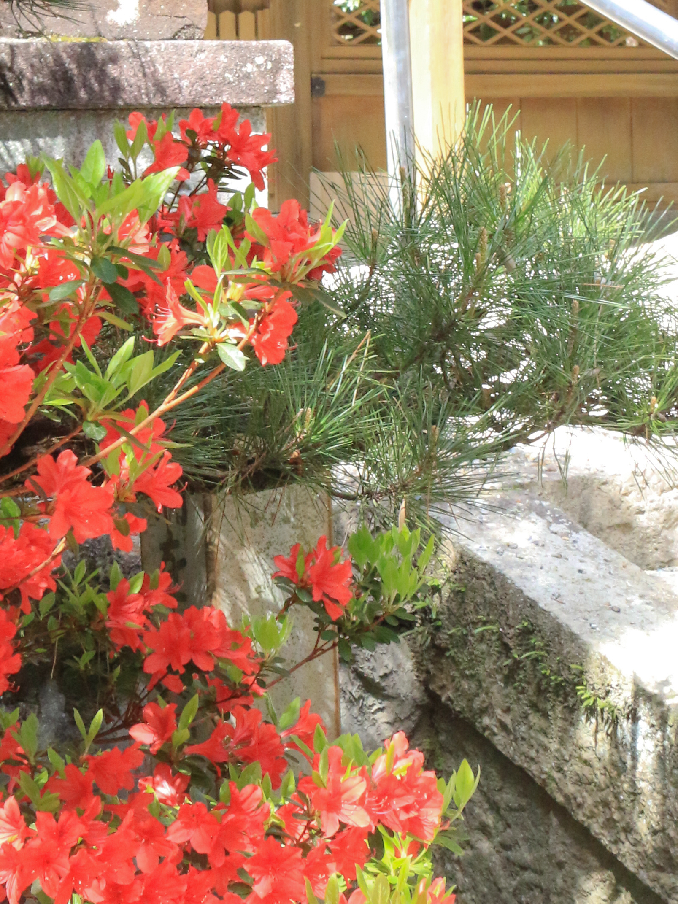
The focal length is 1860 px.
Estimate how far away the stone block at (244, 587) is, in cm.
212.5
